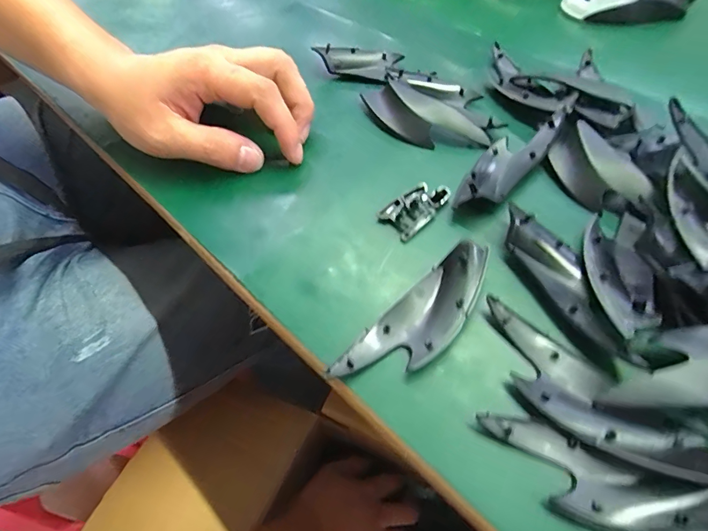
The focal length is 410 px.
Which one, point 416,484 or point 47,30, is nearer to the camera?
point 47,30

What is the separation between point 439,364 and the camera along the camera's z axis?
7.80 inches

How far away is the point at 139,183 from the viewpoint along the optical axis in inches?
11.52

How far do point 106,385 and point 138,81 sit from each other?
9.42 inches

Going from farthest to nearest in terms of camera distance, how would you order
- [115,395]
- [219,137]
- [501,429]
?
1. [115,395]
2. [219,137]
3. [501,429]

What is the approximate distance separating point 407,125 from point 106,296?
0.296m

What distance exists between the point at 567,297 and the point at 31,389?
1.234 ft

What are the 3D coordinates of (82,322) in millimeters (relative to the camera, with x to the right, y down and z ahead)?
(-228, 48, 342)

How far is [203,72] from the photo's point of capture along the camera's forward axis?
0.258 meters

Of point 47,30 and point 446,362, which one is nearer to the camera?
point 446,362

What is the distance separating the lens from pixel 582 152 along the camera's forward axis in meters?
0.248

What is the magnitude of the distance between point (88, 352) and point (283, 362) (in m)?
0.237

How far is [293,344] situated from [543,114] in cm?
21.9

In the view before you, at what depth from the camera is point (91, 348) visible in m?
0.336

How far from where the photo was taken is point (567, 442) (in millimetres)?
172

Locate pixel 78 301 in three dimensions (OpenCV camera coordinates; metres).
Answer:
(-0.238, 0.031, 0.352)

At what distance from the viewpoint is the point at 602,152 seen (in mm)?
245

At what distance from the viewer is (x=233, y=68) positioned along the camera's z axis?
10.35 inches

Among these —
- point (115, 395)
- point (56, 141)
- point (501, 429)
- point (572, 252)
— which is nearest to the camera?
point (501, 429)

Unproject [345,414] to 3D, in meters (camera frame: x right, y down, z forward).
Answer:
(-0.010, 0.177, 0.484)

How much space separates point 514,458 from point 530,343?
0.054 metres

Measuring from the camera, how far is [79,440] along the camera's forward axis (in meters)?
0.354

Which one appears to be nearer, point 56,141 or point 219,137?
point 219,137
